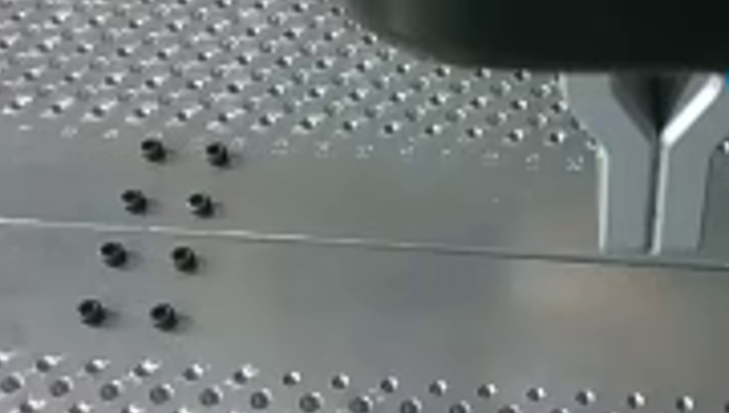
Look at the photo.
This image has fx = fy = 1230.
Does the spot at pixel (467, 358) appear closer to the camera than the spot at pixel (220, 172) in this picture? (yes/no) yes
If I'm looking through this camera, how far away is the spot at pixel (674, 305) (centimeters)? around 51.5 cm
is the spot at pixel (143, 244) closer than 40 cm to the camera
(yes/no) no
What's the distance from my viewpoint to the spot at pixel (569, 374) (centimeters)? around 50.0 cm
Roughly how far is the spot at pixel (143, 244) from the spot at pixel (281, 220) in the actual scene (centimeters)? around 6.0 cm
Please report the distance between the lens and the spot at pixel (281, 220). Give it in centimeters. around 56.5 cm
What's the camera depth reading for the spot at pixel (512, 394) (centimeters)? around 49.7 cm
